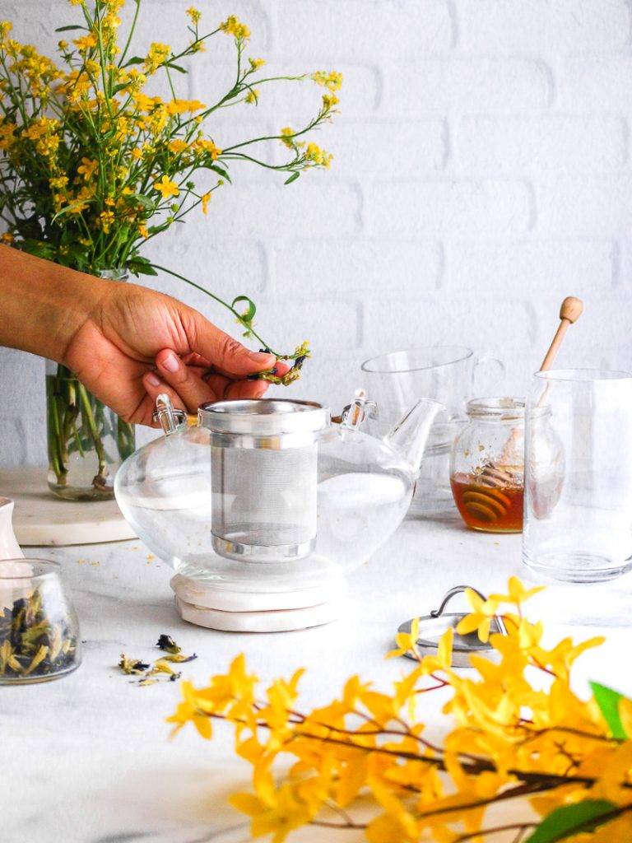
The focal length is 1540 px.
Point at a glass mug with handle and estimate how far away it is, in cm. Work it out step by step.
Pixel: (439, 386)
Endpoints: (429, 346), (432, 514)
Apparent size = √((432 − 429)² + (514 − 346)²) = 168 px
Physical size ≈ 12.7 cm
Distance from the camera = focal length × physical size ÷ apparent size = 1540 × 12.7 ÷ 168 = 116.4 cm
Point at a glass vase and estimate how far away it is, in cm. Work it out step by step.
Pixel: (83, 435)
Endpoints: (85, 499), (102, 273)
Apparent size = √((102 − 85)² + (499 − 273)²) = 227 px
Physical size ≈ 16.5 cm
Distance from the camera = focal length × physical size ÷ apparent size = 1540 × 16.5 ÷ 227 = 111.9 cm
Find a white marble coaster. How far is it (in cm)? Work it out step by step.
Pixel: (255, 594)
Endpoints: (176, 594), (343, 594)
Apparent size = 343 − 176 = 167 px
Physical size ≈ 9.4 cm
Distance from the camera = focal length × physical size ÷ apparent size = 1540 × 9.4 ÷ 167 = 86.7 cm
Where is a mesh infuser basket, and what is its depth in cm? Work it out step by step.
Pixel: (265, 477)
Endpoints: (263, 398), (265, 561)
Apparent size = √((265 − 263)² + (561 − 398)²) = 163 px
Physical size ≈ 9.1 cm
Distance from the camera = focal length × physical size ÷ apparent size = 1540 × 9.1 ÷ 163 = 86.0 cm
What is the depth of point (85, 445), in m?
1.115
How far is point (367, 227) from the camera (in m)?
1.278
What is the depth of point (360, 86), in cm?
125.6
